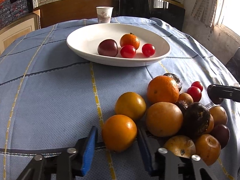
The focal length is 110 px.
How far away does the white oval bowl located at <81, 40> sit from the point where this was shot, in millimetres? 263 mm from the camera.
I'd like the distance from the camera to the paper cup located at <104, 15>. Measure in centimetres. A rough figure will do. Maybe 37 cm.
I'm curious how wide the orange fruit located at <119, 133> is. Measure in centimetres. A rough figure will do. I'd estimate 4 cm.
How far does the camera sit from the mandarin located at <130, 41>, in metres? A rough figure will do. I'd estimate 0.22 m.
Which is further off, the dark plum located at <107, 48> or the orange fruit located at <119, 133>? The farther one is the dark plum.
